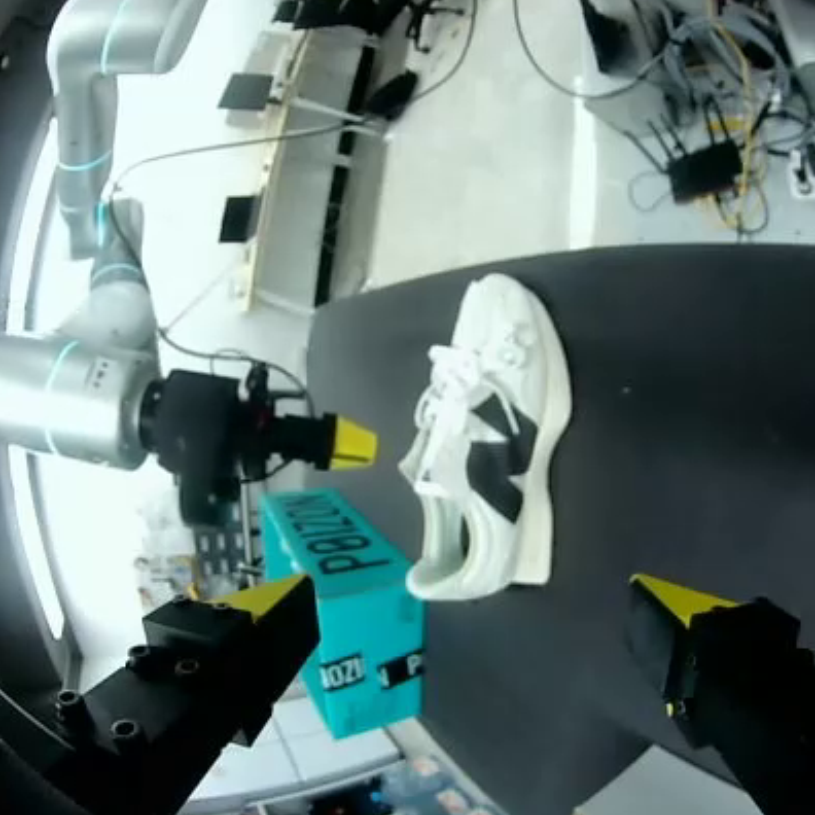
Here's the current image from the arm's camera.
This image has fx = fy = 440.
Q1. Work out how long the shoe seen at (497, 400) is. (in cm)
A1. 27.9 centimeters.

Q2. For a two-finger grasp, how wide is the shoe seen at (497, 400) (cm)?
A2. 11.3 centimeters.

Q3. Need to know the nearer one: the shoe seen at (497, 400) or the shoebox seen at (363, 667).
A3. The shoe.

